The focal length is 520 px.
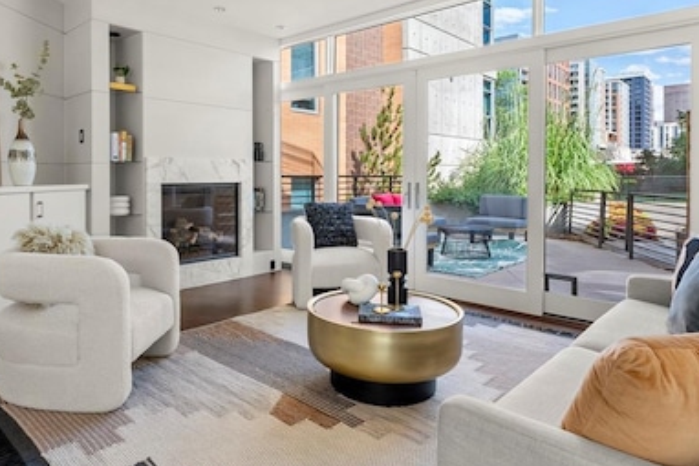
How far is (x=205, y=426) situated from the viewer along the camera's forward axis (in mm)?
2284

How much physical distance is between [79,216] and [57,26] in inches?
68.9

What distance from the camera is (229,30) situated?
201 inches

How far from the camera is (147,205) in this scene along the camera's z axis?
4486 mm

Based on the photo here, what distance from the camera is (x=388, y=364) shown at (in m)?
2.38

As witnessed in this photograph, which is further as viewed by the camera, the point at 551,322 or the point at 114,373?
the point at 551,322

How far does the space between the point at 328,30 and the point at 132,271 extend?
3.47 metres

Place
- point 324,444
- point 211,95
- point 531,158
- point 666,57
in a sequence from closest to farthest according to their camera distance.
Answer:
point 324,444, point 666,57, point 531,158, point 211,95

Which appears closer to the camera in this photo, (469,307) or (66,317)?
(66,317)

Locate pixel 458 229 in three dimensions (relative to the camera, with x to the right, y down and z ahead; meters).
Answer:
(0.93, -0.06, 4.66)

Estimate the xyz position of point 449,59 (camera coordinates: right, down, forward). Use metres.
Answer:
(0.85, -1.53, 4.48)

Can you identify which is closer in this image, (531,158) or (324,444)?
(324,444)

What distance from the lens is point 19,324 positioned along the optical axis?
2.32 m

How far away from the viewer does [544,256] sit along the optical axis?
4.18m

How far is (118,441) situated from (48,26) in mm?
3606

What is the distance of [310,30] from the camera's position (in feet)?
17.6

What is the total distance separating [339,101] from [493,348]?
10.1ft

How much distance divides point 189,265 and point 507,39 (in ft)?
11.3

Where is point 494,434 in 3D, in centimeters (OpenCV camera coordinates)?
(30, 41, 117)

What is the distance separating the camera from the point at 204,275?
16.5 ft

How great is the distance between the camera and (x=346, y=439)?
2237 millimetres

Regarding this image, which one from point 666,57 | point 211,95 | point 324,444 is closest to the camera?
point 324,444

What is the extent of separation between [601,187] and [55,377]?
367cm
